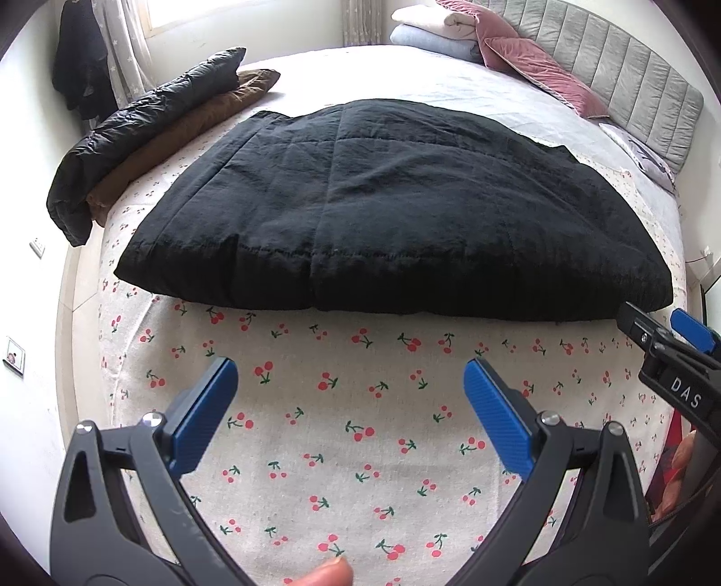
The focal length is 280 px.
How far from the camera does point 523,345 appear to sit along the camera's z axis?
19.2 cm

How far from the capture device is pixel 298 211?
0.196 metres

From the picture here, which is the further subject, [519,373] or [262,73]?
[262,73]

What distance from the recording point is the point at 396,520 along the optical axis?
0.404 feet

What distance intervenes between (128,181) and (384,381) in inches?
18.08

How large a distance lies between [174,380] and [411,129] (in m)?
0.330

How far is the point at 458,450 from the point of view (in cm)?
14.8

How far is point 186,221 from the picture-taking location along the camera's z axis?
18.0 cm

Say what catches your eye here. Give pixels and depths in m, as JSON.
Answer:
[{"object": "cherry sheet", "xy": [360, 405], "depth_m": 0.166}]

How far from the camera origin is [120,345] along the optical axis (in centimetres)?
17.6

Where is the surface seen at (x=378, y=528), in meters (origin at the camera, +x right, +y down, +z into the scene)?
(0.016, 0.139, 0.120)

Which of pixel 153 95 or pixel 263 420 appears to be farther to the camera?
pixel 153 95

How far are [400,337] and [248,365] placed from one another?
10.8 centimetres

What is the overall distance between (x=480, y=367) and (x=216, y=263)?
0.547 feet

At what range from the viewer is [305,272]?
17.2cm

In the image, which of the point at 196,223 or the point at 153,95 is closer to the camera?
the point at 196,223

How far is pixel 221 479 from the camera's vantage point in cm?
13.2

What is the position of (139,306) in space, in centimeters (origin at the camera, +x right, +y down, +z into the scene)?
(-19.2, 1.1, 19.8)
